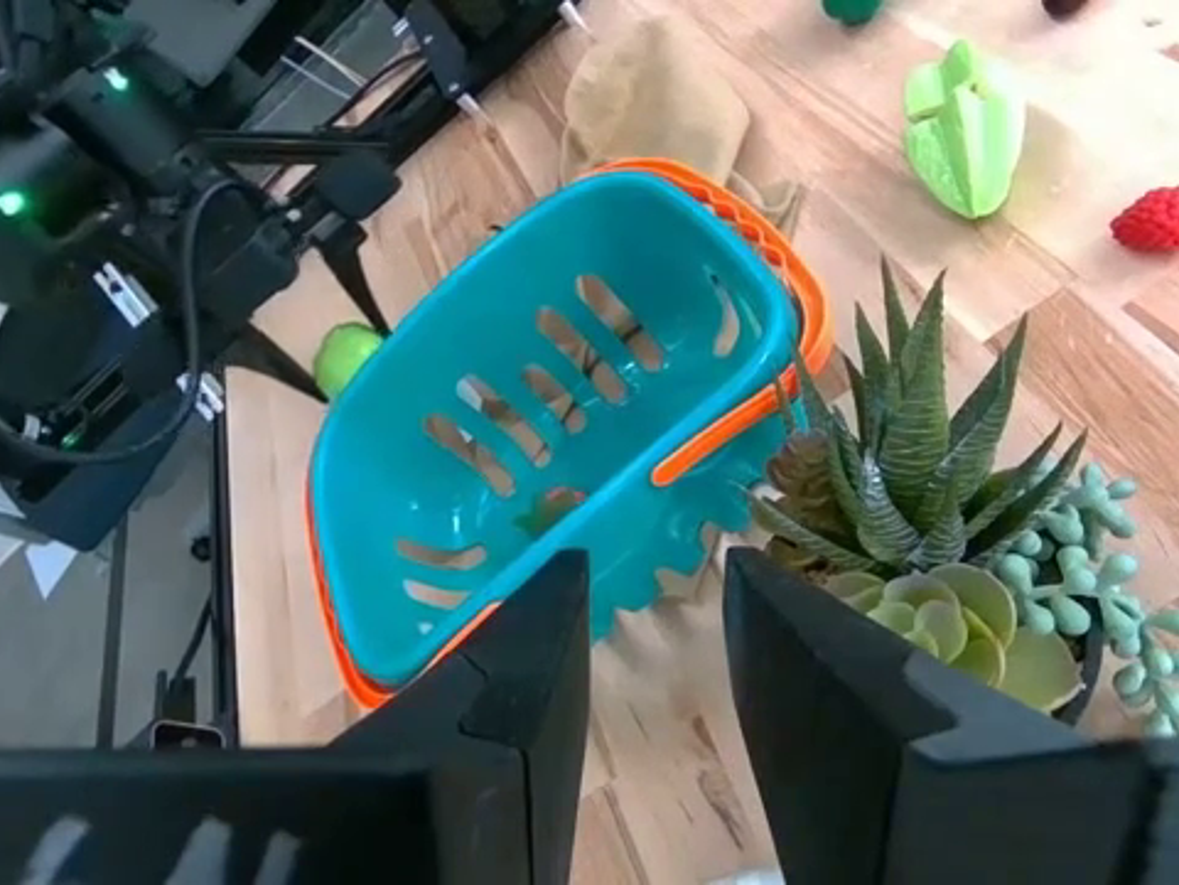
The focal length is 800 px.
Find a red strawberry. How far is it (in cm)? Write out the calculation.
Location: (1155, 224)
Edges: (1155, 190), (1155, 251)
Apparent size = 251 - 190 = 61 px
Physical size ≈ 2.2 cm
Distance = focal length * physical size / apparent size = 800 * 2.2 / 61 = 28.9 cm
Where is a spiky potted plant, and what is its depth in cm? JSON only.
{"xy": [949, 542], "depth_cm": 21.3}
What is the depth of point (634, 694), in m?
0.34
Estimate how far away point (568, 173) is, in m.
0.46
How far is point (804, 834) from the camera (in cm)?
7.6
